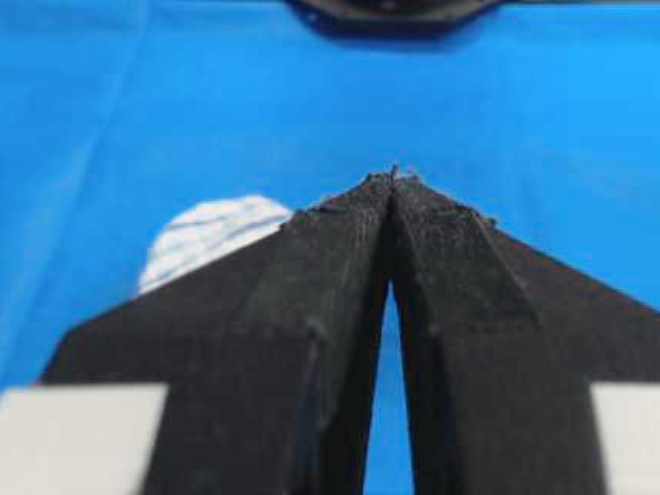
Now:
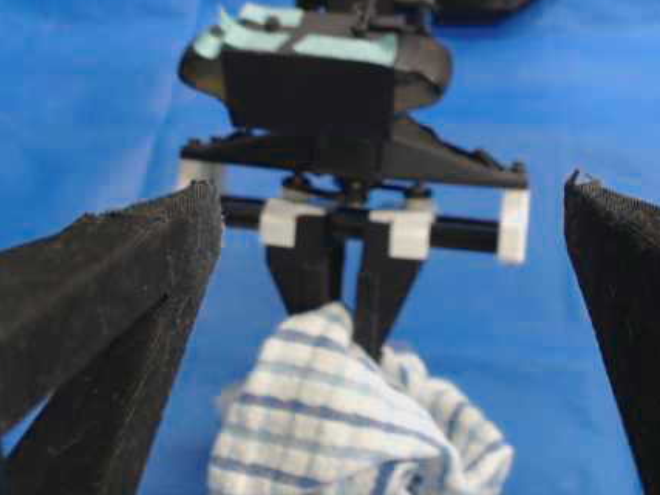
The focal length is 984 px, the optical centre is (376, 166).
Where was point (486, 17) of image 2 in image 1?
[427, 33]
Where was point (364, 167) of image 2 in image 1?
moved
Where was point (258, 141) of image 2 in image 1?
moved
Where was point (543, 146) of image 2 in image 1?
[482, 142]
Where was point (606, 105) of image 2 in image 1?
[544, 108]
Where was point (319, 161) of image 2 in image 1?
moved
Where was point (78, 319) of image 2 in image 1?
on the gripper
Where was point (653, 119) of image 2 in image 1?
[588, 120]
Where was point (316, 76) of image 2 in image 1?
moved
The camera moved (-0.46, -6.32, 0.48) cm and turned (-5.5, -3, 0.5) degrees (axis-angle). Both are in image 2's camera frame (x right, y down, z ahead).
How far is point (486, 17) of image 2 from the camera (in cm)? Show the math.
In image 1: (427, 33)
Lens distortion: small
Corrected for the turn = (427, 33) rotated by (5.5, 3, -0.5) degrees = (479, -66)
Disparity in y = -66 - 17 = -83 px
Pixels from centre = -66 - 166 = -232 px
Depth = (focal length * move down - pixels from centre * move ahead) / disparity = (984 * (-6.32) - (-232) * 0.48) / (-83) = (-6218.88 - (-111.36)) / (-83) = -6107.52 / (-83) = 73.6 cm
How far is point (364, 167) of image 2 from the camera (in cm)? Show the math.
In image 1: it moved, so can't triangulate
Depth ≈ 37.8 cm
